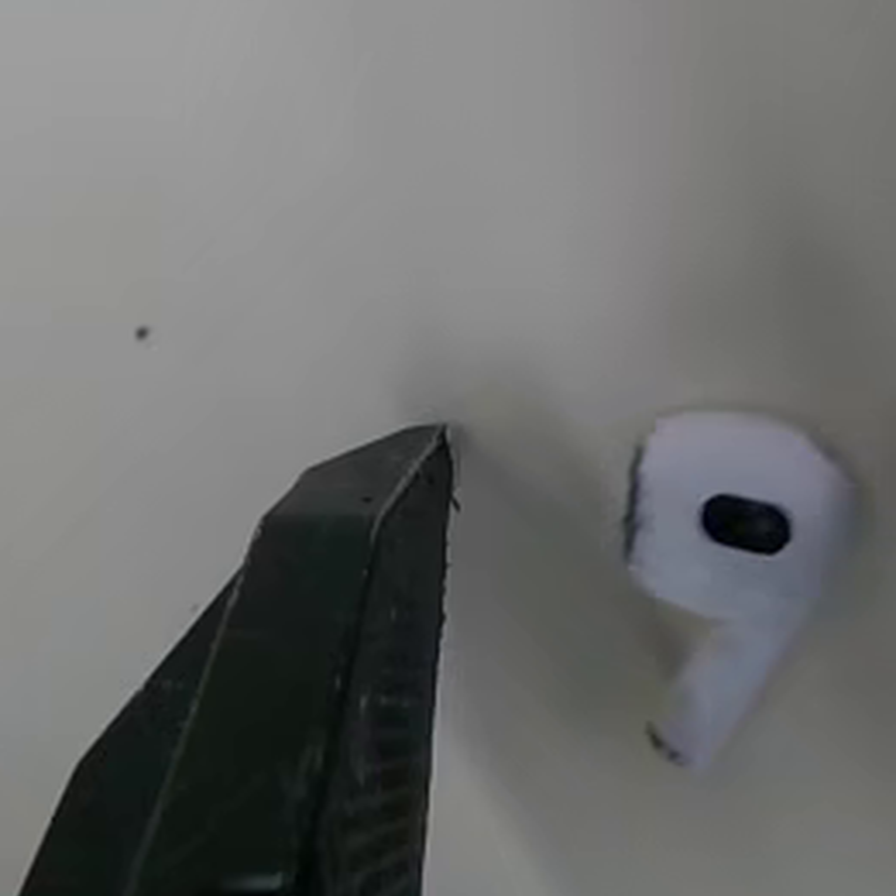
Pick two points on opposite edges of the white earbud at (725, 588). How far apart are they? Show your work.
Physical size ~ 1.6 cm
Edges: (625, 525), (793, 631)
Apparent size = sqrt((793 - 625)**2 + (631 - 525)**2) = 199 px
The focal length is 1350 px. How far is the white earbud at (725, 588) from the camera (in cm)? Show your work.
Distance = focal length * physical size / apparent size = 1350 * 1.6 / 199 = 10.9 cm
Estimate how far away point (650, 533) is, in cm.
10.3
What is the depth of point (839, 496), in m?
0.102
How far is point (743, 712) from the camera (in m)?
0.107
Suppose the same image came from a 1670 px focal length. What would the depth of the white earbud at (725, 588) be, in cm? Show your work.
Distance = focal length * physical size / apparent size = 1670 * 1.6 / 199 = 13.4 cm
